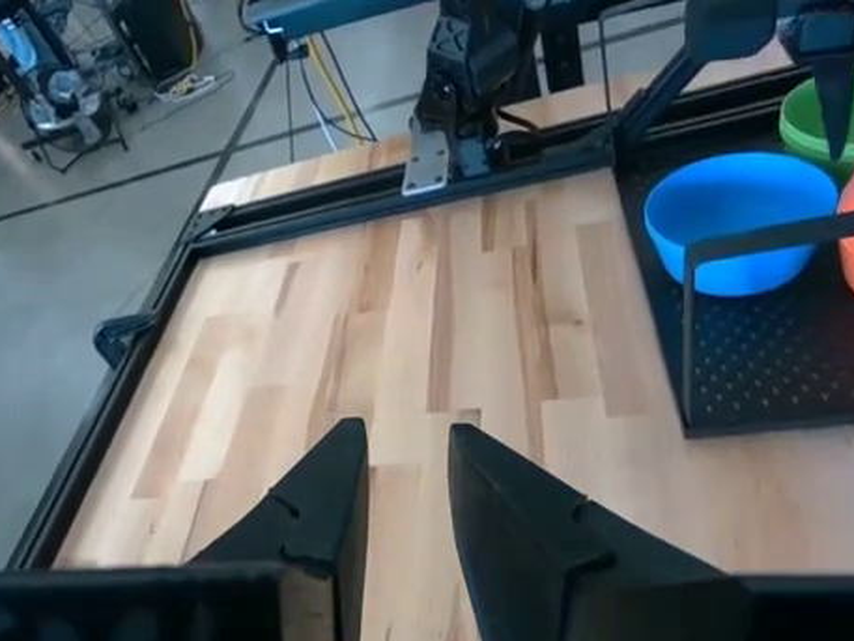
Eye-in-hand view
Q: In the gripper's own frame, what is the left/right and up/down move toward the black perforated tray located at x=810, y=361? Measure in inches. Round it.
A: Right: 11 inches, then down: 4 inches
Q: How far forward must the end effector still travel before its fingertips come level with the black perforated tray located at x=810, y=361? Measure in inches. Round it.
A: Around 11 inches
